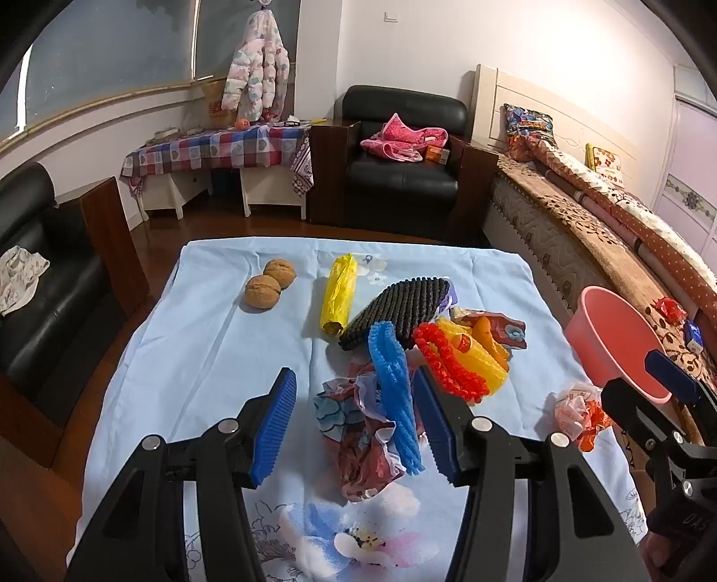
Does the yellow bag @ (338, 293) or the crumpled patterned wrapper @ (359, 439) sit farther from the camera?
the yellow bag
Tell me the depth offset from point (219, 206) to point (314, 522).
around -59.6 in
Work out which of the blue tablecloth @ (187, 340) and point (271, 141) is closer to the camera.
the blue tablecloth @ (187, 340)
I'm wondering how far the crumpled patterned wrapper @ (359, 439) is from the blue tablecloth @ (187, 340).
around 7.9 in
